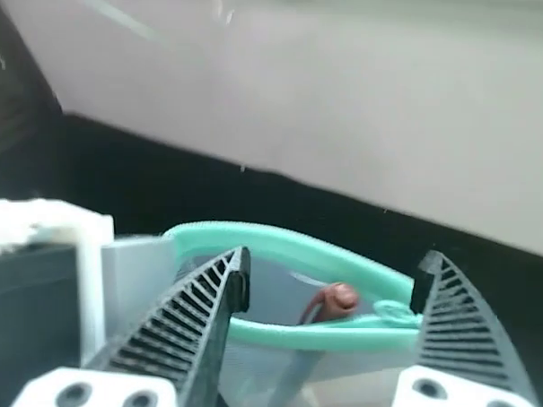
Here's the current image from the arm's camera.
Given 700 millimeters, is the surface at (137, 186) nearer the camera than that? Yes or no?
Yes
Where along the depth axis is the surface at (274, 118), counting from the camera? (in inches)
17.1 inches
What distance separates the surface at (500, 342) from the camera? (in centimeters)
8.8 centimeters
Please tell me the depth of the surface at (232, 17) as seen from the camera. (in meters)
0.357 meters
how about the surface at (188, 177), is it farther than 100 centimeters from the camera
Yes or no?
No
